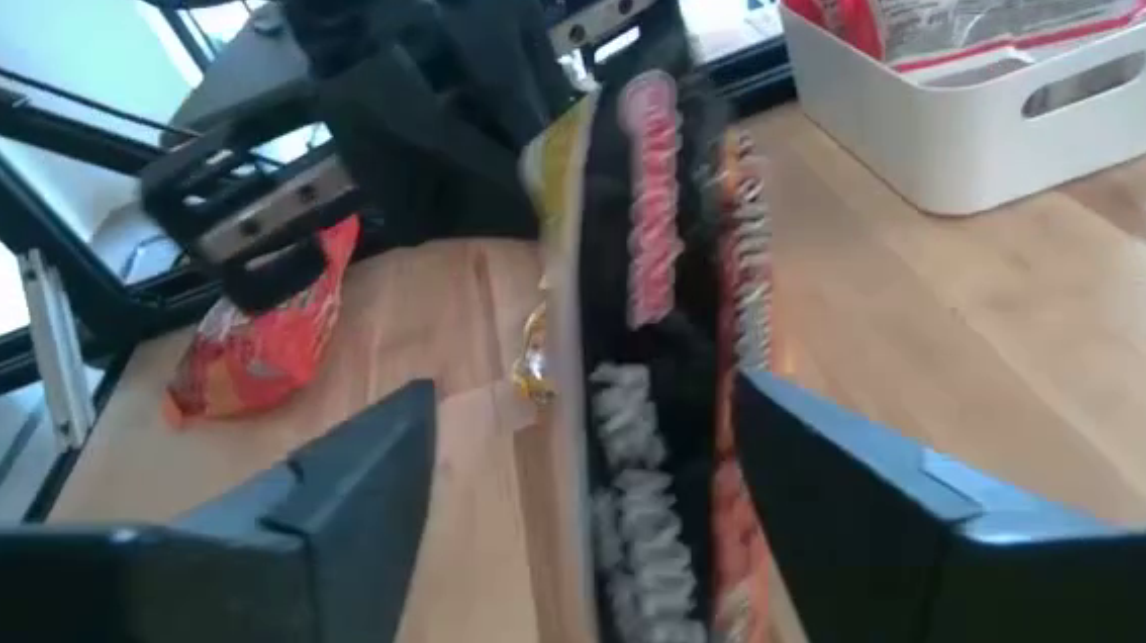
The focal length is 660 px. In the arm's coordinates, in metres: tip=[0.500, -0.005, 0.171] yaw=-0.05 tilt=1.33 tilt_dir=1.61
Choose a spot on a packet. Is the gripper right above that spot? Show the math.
Packet: at (663, 324)
Going straight down, the gripper lands at: (628, 491)
Offset right in the picture ≈ 0.014 m
Offset up in the picture ≈ 0.020 m
Picture right, in the arm's axes = (cos(yaw), sin(yaw)) = (cos(-0.05), sin(-0.05)) = (0.999, -0.050)
Picture up, in the arm's axes = (-sin(yaw), cos(yaw)) = (0.050, 0.999)
Move = offset right × picture right + offset up × picture up = 0.014 × (0.999, -0.050) + 0.020 × (0.050, 0.999) = (0.015, 0.019) m
Goal = tip + move = (0.500, -0.005) + (0.015, 0.019) = (0.515, 0.014) m
Length of the move = √(0.015² + 0.019²) = 0.024 m
Lined up (within 0.02 m)? 0.024 ≥ 0.02, so no
